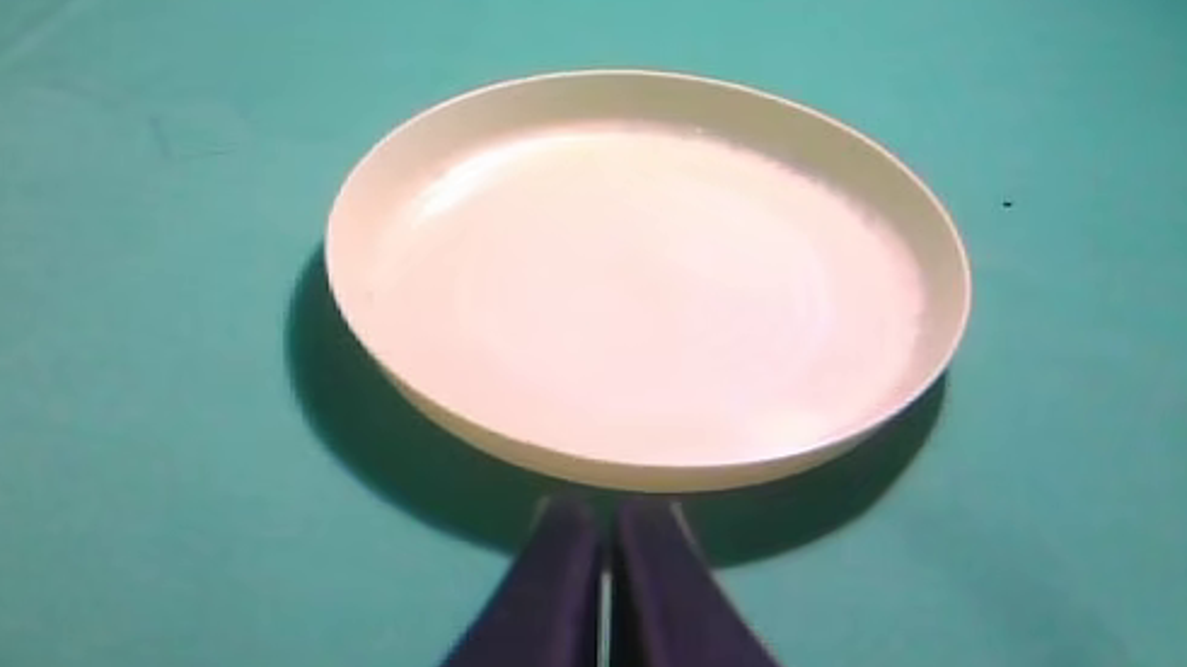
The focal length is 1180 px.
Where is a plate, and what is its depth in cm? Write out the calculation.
Location: (634, 279)
Edge pixels: (327, 228), (961, 333)
Size in pixels = √((961 − 327)² + (333 − 228)²) = 643 px
True size ≈ 17.8 cm
Depth = focal length × true size / size in pixels = 1180 × 17.8 / 643 = 32.7 cm
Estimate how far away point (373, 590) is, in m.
0.265
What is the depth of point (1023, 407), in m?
0.328
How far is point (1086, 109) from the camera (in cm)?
46.4
